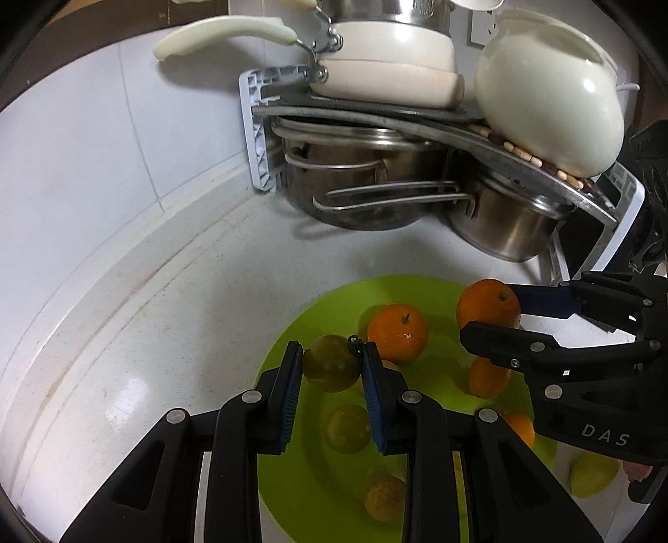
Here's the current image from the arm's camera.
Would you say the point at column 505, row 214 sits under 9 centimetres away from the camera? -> no
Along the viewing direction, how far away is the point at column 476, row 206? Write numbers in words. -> twenty-three centimetres
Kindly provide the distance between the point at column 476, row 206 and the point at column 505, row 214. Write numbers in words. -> three centimetres
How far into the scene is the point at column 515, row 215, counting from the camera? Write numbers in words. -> twenty-one centimetres
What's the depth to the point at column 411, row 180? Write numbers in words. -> twenty-three centimetres
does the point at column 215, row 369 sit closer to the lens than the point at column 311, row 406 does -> no
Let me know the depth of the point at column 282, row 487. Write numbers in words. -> eleven centimetres
